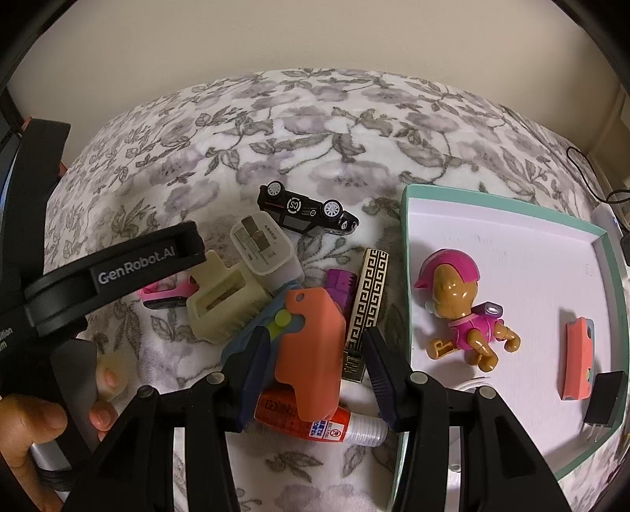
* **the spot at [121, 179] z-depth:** 25.6 cm.
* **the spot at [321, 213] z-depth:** 15.1 cm.
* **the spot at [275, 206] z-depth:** 16.1 cm.
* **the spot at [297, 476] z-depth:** 11.2 cm.
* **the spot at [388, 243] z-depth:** 16.9 cm.
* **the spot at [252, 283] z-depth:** 13.6 cm.
